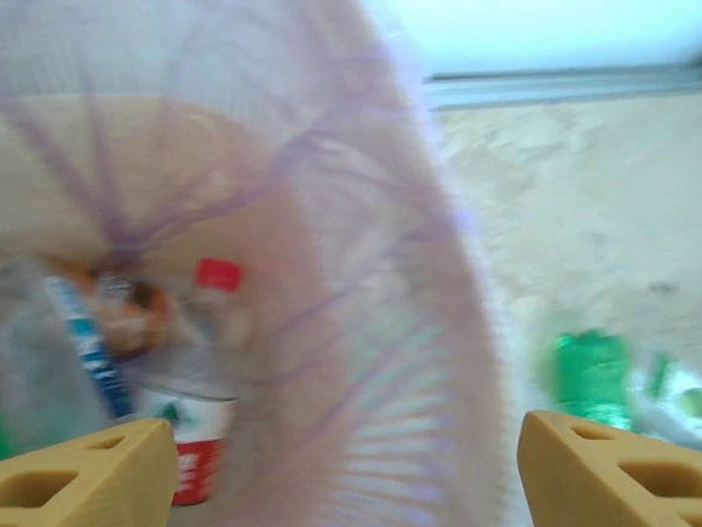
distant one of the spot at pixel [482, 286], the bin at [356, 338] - The bin at [356, 338]
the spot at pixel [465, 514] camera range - 10.6cm
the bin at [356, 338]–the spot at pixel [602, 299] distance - 43.4cm
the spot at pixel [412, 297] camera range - 13.9cm
